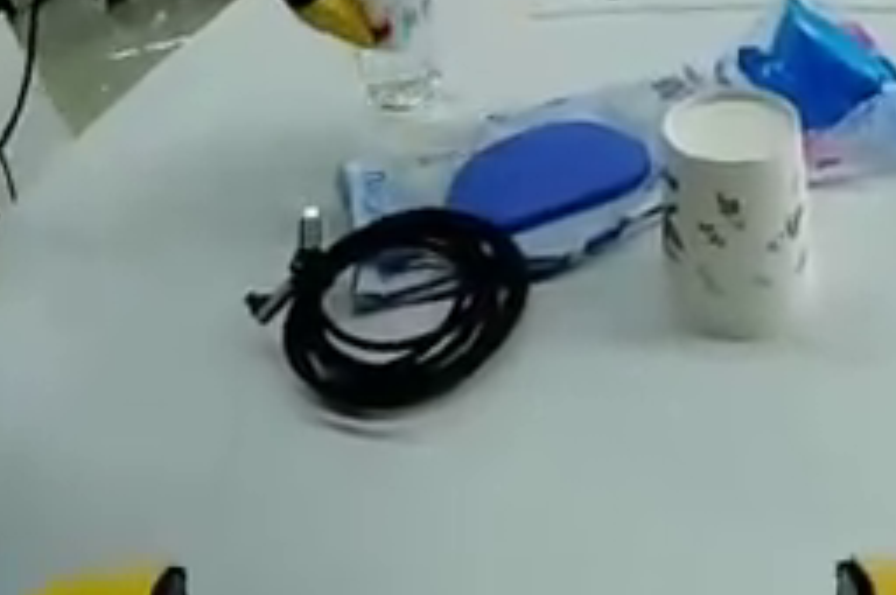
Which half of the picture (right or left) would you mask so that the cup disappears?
Right
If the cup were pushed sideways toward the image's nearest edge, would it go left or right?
Right
